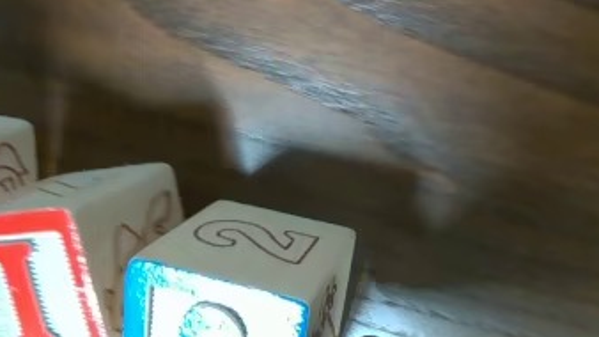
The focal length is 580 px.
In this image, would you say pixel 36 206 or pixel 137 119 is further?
pixel 137 119

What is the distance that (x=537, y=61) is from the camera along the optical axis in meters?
0.091

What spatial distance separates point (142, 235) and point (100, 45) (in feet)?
0.130

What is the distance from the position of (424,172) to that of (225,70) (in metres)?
0.042

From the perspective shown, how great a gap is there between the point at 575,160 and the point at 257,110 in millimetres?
57

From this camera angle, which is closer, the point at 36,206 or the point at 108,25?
the point at 36,206

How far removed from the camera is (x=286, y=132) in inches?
4.27

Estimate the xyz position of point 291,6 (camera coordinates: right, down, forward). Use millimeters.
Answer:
(-1, -29, 103)

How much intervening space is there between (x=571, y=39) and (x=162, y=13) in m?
0.073

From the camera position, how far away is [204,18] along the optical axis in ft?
0.356

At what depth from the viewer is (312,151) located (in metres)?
0.108

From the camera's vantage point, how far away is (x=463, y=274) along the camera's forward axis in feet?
0.341

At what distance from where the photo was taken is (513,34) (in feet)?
0.301

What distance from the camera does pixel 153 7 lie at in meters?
0.111

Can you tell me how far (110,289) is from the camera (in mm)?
96

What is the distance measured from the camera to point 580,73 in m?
0.090

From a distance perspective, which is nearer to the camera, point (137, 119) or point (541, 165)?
point (541, 165)

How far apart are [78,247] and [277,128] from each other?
1.57 inches

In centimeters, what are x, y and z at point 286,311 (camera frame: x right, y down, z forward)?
(-0.2, 2.0, 8.3)

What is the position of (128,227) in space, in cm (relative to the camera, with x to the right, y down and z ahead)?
(-2.9, 1.0, 10.2)
